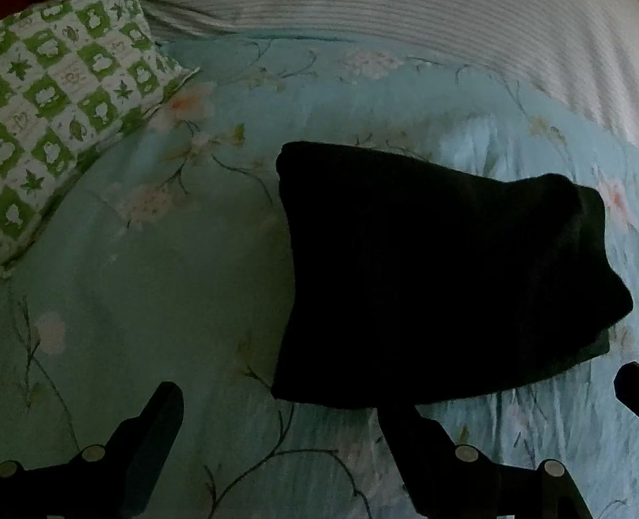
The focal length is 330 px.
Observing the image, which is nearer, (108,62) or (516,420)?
(516,420)

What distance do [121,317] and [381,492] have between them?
0.195m

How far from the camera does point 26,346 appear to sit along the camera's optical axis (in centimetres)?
16.4

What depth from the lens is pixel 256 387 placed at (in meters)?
0.173

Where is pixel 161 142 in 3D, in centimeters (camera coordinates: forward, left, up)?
(29.3, 15.5, 12.3)

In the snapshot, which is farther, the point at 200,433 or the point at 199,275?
the point at 199,275

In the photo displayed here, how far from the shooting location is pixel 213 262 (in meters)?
0.219

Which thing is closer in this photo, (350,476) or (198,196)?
(350,476)

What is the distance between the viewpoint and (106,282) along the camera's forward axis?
0.665 ft

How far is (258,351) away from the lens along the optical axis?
185 millimetres

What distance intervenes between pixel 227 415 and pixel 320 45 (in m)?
0.464

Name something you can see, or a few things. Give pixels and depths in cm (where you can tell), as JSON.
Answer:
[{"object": "floral quilt", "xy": [136, 315], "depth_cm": 19.1}, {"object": "green checked pillow", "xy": [25, 138]}, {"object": "bed", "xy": [159, 283], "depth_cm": 20.6}]

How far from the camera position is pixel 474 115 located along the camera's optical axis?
1.155 ft

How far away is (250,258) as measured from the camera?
0.223 metres

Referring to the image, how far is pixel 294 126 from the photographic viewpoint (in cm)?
30.6

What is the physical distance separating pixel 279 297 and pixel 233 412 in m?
0.077

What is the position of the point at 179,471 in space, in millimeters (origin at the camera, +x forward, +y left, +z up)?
(138, 73, -113)

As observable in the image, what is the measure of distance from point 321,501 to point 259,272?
0.147 meters
